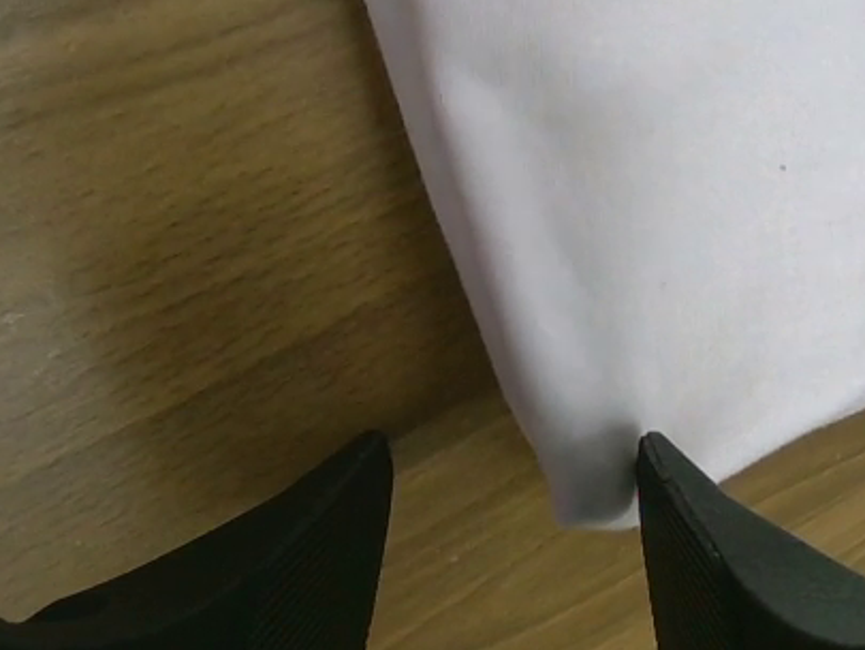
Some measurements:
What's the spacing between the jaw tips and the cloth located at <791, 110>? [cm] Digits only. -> 7.4
